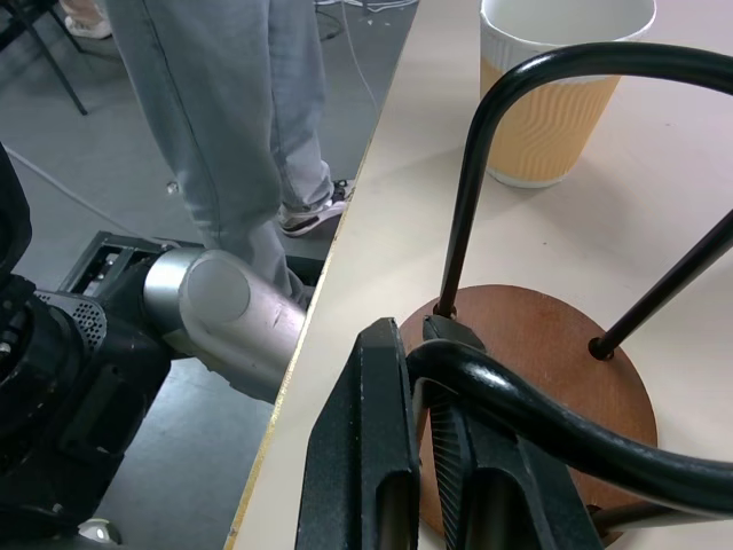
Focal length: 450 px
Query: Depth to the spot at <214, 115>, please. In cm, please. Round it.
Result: 66 centimetres.
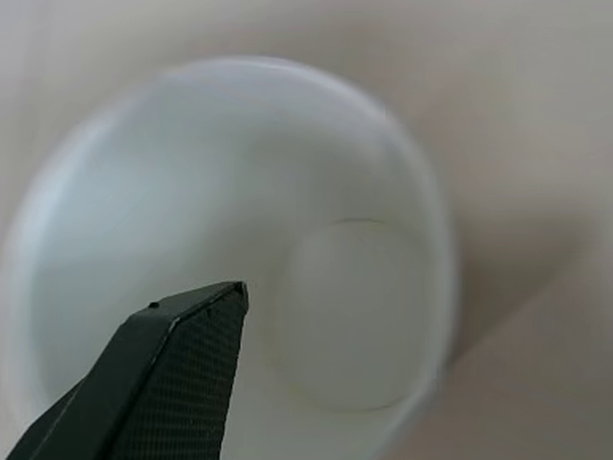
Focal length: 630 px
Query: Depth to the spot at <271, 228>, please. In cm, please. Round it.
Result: 18 centimetres.
